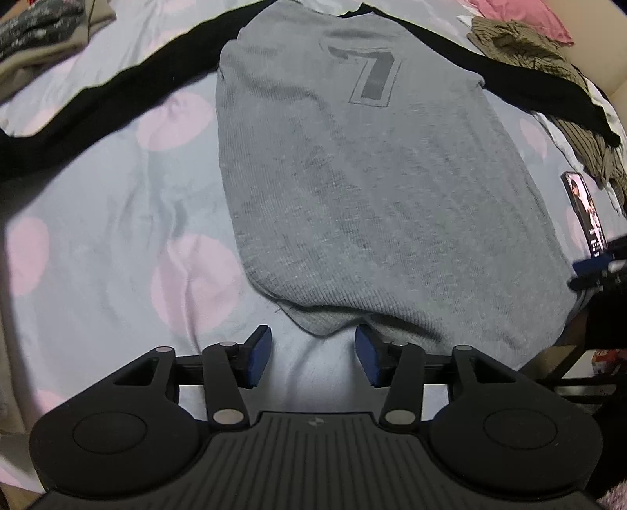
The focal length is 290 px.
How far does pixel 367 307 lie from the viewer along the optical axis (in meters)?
0.195

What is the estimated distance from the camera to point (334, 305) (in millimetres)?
193

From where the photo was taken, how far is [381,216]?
218 mm

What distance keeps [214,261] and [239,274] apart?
2.0cm

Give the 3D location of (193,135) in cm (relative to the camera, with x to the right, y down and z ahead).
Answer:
(-10.1, -10.4, 21.2)

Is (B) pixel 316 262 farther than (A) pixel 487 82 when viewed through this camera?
No

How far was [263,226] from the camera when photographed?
0.200m

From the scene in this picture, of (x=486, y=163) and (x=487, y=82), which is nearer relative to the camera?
(x=486, y=163)

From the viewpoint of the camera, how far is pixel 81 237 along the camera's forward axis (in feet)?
0.566

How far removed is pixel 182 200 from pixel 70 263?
10.7cm

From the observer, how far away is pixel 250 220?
199mm

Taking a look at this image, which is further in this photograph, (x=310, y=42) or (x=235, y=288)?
(x=310, y=42)

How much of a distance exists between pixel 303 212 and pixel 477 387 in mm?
166

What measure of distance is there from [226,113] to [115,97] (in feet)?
0.407

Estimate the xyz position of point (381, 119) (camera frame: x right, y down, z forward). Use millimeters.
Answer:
(63, -134, 248)

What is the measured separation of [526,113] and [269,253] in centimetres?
47.0

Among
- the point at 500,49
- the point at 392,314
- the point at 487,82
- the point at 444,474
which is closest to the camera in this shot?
the point at 444,474

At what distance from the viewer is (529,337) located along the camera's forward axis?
21.9 centimetres

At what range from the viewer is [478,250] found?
0.230 m

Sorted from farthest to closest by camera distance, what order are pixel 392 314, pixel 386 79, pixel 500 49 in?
pixel 500 49 > pixel 386 79 > pixel 392 314

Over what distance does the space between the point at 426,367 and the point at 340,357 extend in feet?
0.330

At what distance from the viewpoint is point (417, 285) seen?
20.9 cm

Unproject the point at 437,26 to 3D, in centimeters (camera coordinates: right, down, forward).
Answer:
(23.7, -45.4, 38.9)
